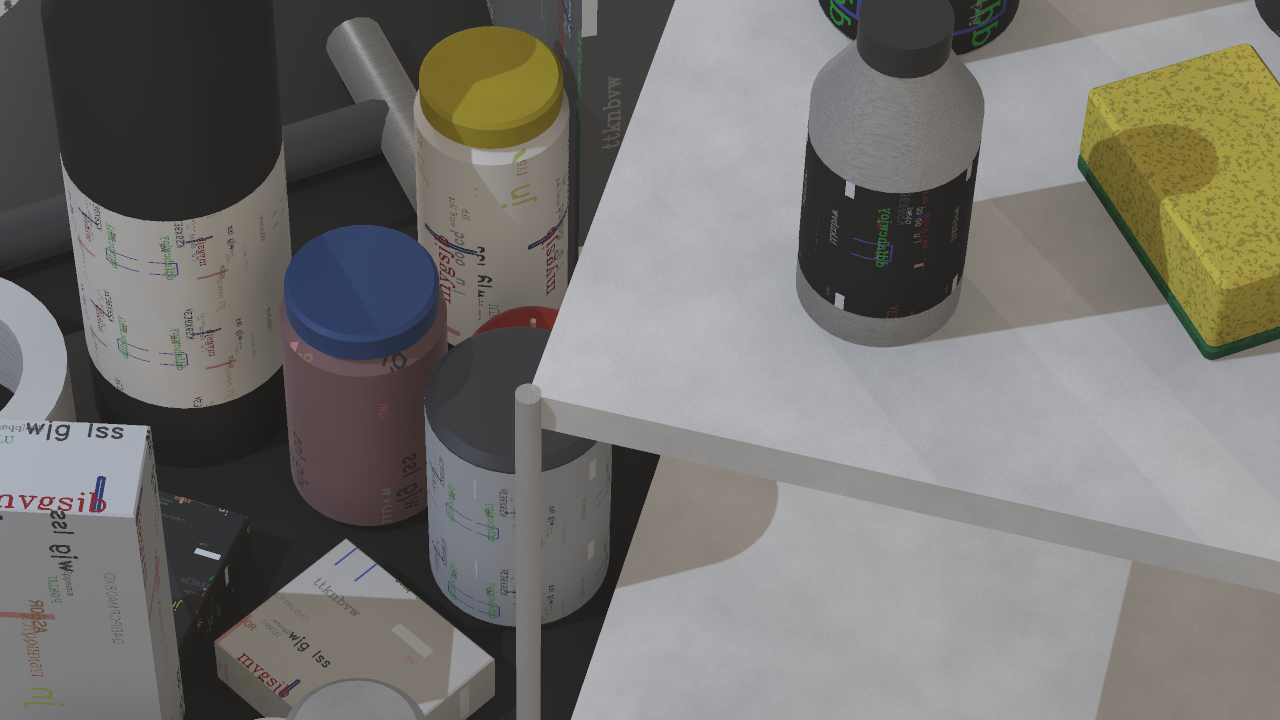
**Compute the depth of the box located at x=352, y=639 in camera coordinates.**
1.52 m

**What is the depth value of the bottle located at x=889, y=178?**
1.21 m

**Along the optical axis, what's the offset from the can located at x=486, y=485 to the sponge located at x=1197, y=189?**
-0.21 m

